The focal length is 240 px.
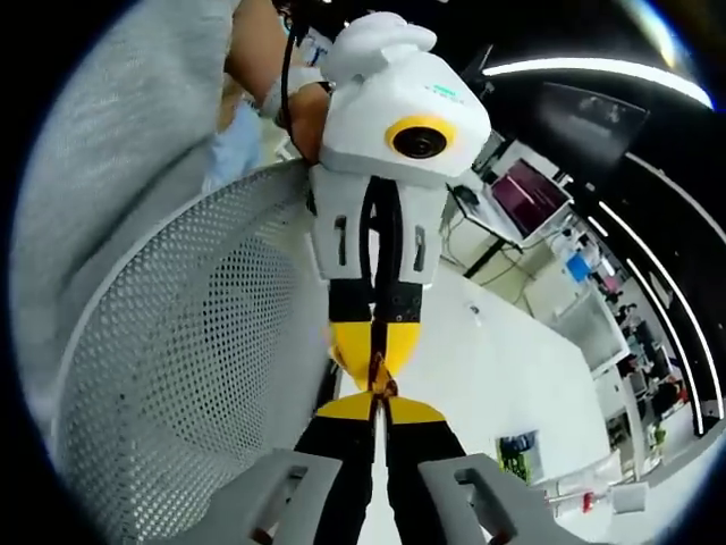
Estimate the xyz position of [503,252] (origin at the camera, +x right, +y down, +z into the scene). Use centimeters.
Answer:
(197.3, -50.2, 341.4)

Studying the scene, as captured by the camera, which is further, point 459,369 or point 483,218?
point 483,218

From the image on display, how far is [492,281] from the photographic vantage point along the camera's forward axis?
255.7 centimetres

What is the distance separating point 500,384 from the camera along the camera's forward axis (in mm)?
405

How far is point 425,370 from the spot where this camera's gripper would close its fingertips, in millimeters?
243

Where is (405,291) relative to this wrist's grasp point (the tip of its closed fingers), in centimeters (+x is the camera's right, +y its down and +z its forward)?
(0.4, -5.2, 0.4)

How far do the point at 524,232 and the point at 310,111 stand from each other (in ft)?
2.42

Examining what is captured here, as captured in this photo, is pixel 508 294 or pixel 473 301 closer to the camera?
pixel 473 301

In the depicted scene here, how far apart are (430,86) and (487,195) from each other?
0.92 meters

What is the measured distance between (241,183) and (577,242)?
560.6 centimetres

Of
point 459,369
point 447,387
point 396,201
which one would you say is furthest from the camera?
point 459,369

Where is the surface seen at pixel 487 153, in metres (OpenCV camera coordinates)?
(2.412, -2.889, 4.353)

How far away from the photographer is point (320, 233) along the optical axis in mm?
118

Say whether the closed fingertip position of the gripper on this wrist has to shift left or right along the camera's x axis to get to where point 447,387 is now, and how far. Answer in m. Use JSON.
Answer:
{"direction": "right", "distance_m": 0.098}

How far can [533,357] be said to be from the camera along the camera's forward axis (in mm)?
538

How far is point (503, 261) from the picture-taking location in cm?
320.1

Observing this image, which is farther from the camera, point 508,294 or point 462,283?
point 508,294

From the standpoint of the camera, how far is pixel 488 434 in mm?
312

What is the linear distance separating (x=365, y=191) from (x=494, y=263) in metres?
3.21

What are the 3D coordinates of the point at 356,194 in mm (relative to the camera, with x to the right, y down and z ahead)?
(-11, -47, 120)

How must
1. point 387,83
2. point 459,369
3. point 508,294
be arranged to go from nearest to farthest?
point 387,83, point 459,369, point 508,294

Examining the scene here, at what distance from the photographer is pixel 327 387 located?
286 mm

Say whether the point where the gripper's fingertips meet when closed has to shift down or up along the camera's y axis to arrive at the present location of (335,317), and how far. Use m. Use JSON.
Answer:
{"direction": "up", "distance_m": 0.038}

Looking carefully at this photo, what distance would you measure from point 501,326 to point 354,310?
54.4 cm

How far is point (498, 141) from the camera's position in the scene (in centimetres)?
410.2

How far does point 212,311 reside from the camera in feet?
0.32

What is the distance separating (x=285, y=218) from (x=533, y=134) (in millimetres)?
933
